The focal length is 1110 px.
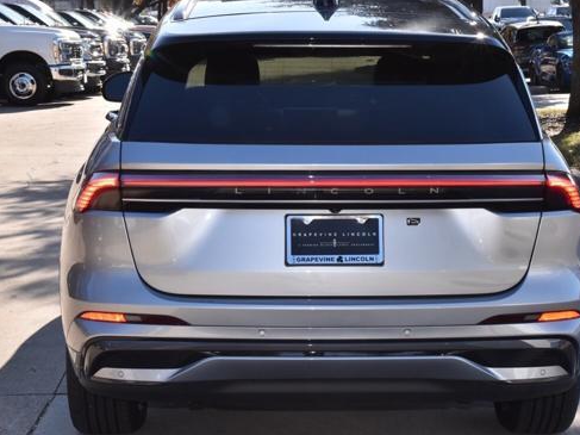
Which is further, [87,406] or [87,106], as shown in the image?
[87,106]

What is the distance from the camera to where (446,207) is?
3.84 metres

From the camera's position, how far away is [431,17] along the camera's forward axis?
179 inches

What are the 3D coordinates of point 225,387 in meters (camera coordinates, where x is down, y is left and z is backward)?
(0.59, 0.22, -3.85)

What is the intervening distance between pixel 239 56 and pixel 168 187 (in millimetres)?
641

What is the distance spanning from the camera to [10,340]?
20.4ft

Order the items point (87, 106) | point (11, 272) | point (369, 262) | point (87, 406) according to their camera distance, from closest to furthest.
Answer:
point (369, 262), point (87, 406), point (11, 272), point (87, 106)

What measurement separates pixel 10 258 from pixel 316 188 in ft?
16.4

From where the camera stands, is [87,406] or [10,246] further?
[10,246]

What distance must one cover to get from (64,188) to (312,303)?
8.13 m

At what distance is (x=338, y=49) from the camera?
4147 millimetres

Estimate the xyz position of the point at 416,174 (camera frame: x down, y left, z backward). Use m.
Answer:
(-0.15, -0.44, -3.82)

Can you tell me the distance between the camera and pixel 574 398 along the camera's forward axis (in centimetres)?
454

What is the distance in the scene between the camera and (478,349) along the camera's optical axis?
12.6 ft

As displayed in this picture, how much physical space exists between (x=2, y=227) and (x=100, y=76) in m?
15.3

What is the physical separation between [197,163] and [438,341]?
103cm

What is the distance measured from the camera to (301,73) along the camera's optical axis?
13.7 feet

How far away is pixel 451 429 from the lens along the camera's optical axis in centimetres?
490

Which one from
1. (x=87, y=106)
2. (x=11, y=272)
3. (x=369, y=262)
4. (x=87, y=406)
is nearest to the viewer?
(x=369, y=262)

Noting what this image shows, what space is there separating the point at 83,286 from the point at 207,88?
849 millimetres

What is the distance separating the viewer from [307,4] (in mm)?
4762

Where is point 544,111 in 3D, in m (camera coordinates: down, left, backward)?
(-1.71, -4.12, -17.79)
